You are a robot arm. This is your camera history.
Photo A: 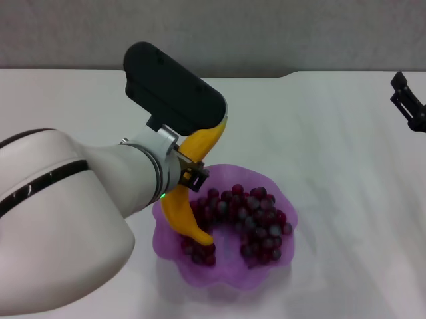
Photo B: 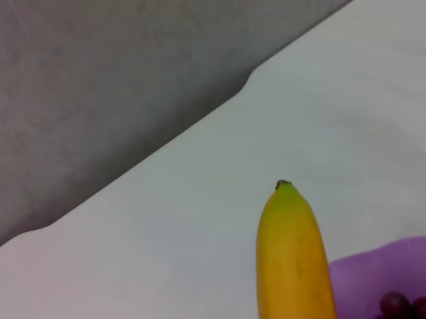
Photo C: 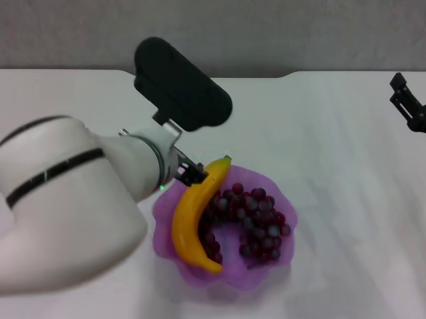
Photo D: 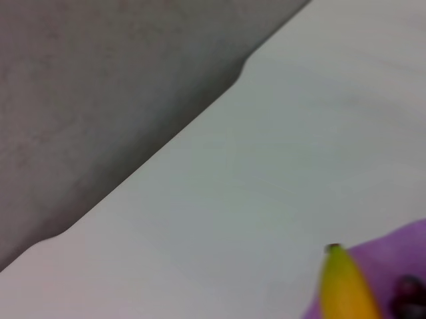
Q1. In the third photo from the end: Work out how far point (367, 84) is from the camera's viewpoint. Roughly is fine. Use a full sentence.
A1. The photo places point (367, 84) at a depth of 49 cm.

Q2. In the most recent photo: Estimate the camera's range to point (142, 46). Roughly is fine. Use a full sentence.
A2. The range from the camera to point (142, 46) is 49 cm.

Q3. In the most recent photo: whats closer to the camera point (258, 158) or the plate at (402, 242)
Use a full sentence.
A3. Comparing how far point (258, 158) and the plate at (402, 242) are from the camera, the nearer is the plate at (402, 242).

